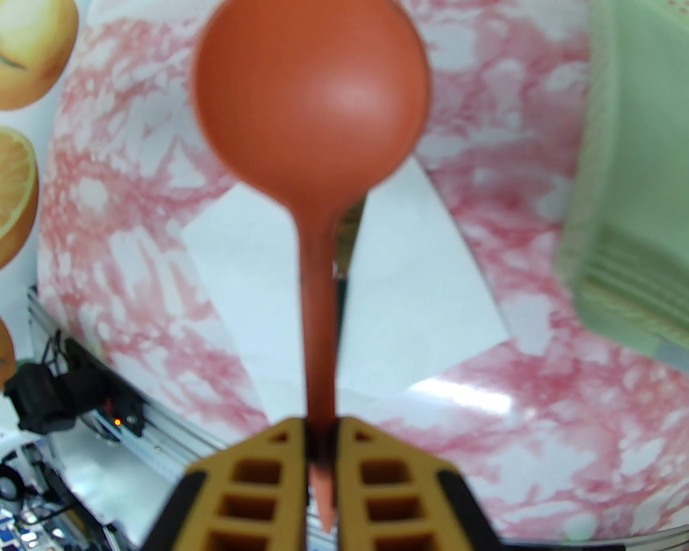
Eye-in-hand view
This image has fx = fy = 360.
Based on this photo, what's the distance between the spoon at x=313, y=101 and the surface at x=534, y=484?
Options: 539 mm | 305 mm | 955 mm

305 mm

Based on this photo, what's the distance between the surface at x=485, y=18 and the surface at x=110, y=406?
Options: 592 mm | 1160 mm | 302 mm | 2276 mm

592 mm

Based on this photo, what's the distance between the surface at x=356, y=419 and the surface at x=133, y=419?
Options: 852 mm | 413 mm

413 mm

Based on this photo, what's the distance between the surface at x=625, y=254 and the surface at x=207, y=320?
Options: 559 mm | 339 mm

339 mm

